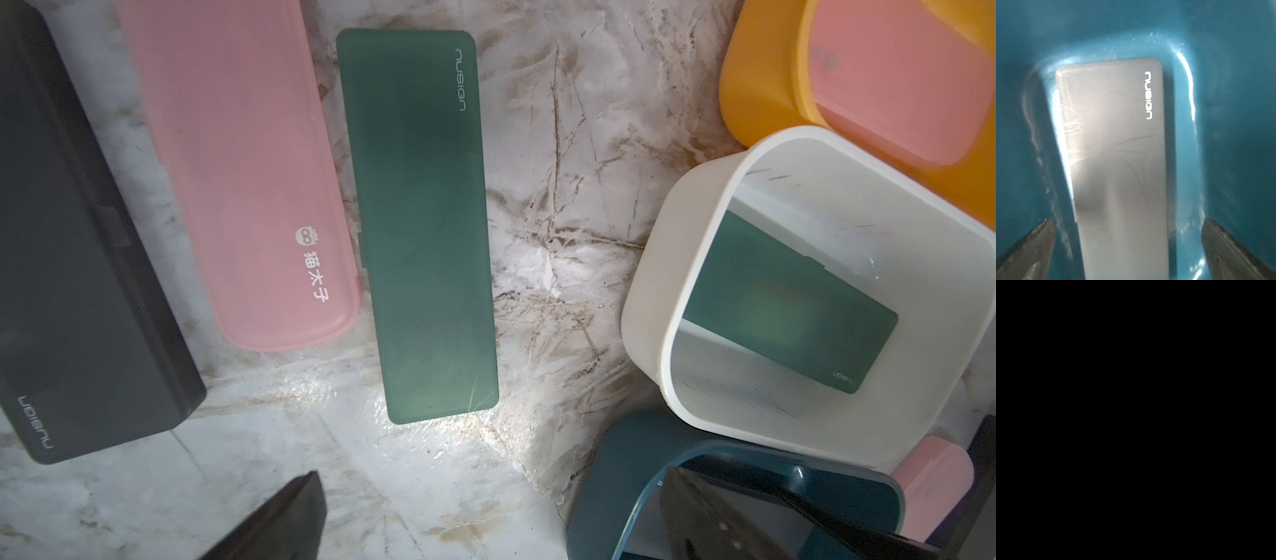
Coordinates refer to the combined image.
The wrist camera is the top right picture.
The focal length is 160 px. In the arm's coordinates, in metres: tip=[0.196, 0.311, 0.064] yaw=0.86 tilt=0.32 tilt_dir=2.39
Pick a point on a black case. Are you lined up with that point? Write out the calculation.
Black case: pixel (1114, 158)
Going straight down, the gripper lands at: (1129, 208)
Offset right in the image ≈ -0.011 m
Offset up in the image ≈ 0.036 m
Image right, in the arm's axes = (cos(yaw), sin(yaw)) = (cos(0.86), sin(0.86)) = (0.652, 0.758)
Image up, in the arm's axes = (-sin(yaw), cos(yaw)) = (-0.758, 0.652)
Move = offset right × image right + offset up × image up = -0.011 × (0.652, 0.758) + 0.036 × (-0.758, 0.652) = (-0.034, 0.015) m
Goal = tip + move = (0.196, 0.311) + (-0.034, 0.015) = (0.162, 0.326) m
Length of the move = √((-0.034)² + 0.015²) = 0.037 m
Lined up (within 0.02 m)? 0.037 ≥ 0.02, so no
